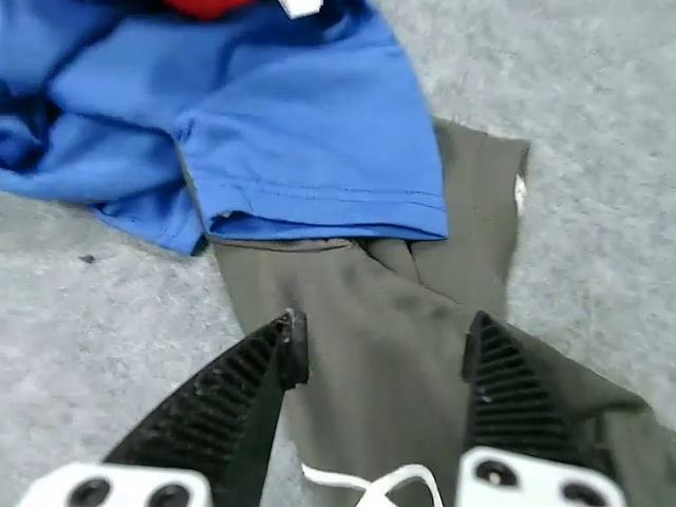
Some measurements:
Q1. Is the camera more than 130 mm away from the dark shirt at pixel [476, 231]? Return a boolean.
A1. True

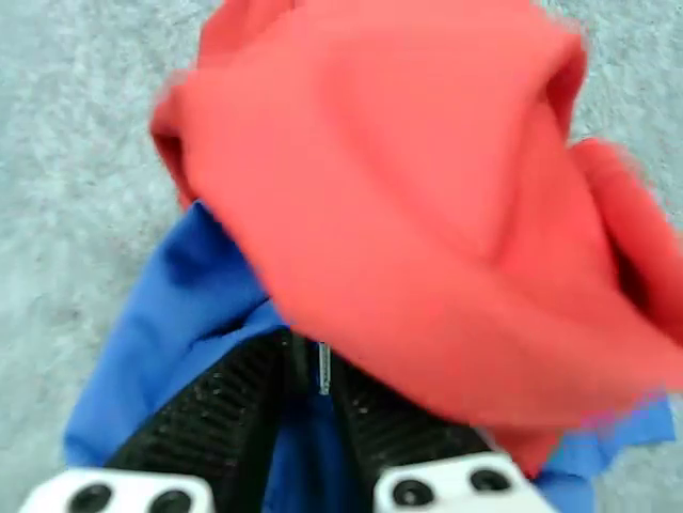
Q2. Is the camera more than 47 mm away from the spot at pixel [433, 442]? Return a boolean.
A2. True

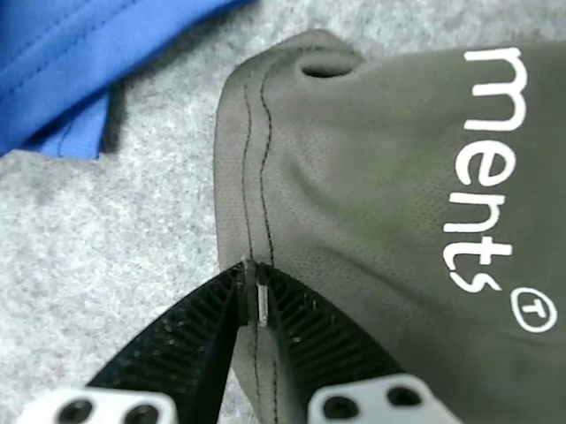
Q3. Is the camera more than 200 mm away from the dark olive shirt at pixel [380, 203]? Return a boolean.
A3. False

